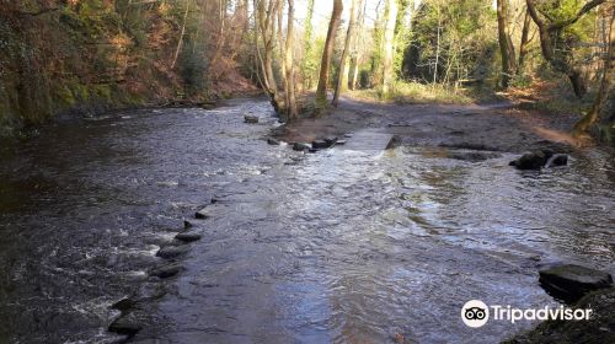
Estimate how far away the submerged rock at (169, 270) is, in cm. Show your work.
Endpoints: (150, 276), (182, 265)
Real size ≈ 39.1 cm
Apparent size = √((182 − 150)² + (276 − 265)²) = 34 px
Focal length ≈ 480 px
Depth = focal length × real size ÷ apparent size = 480 × 39.1 ÷ 34 = 552.0 cm
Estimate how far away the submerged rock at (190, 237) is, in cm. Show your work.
Endpoints: (175, 236), (202, 236)
Real size ≈ 37.2 cm
Apparent size = 202 − 175 = 27 px
Depth = focal length × real size ÷ apparent size = 480 × 37.2 ÷ 27 = 661.3 cm
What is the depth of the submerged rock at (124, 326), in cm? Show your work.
Endpoints: (107, 327), (142, 327)
Real size ≈ 31.6 cm
Apparent size = 142 − 107 = 35 px
Depth = focal length × real size ÷ apparent size = 480 × 31.6 ÷ 35 = 433.4 cm
